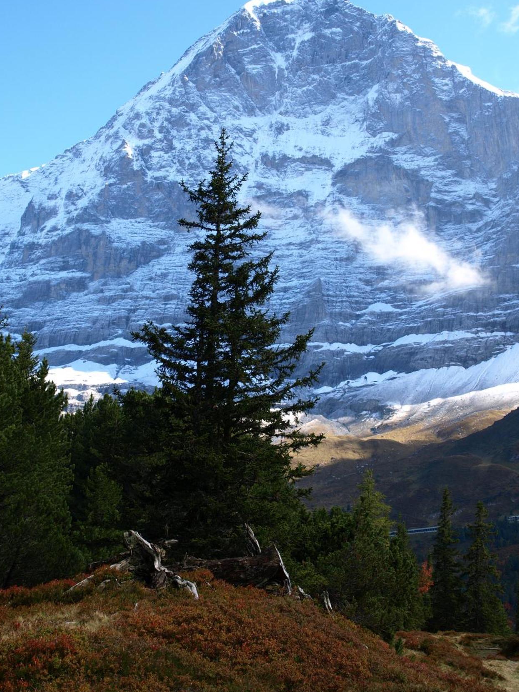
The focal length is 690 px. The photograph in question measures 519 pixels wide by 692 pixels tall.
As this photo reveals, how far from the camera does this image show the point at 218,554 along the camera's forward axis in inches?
887

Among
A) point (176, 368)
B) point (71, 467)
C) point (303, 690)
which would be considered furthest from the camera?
point (71, 467)

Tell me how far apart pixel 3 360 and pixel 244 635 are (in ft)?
49.3

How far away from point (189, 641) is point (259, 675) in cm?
157

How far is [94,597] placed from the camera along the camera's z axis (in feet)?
54.3

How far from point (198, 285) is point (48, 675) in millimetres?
15154

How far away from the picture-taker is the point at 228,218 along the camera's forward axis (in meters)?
25.9

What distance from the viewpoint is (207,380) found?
957 inches

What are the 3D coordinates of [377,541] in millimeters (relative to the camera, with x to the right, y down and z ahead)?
(7272, 11996, 43160)

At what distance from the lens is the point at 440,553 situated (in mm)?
67456

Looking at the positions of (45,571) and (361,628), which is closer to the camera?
(361,628)

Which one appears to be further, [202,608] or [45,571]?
[45,571]

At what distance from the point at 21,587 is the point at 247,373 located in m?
9.62

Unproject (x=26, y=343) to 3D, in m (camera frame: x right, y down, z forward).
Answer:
(-11.17, -0.12, 33.41)

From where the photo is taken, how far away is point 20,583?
88.3 feet

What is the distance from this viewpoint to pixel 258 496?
78.3ft

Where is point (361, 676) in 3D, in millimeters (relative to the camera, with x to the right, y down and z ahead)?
(2289, 7391, 15797)

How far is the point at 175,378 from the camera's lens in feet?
81.2

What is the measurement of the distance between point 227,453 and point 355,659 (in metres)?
8.16

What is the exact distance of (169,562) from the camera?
812 inches

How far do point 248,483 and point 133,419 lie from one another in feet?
49.6

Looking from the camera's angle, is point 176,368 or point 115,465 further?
point 115,465

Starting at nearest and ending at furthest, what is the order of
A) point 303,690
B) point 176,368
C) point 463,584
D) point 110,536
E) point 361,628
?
point 303,690 < point 361,628 < point 176,368 < point 110,536 < point 463,584
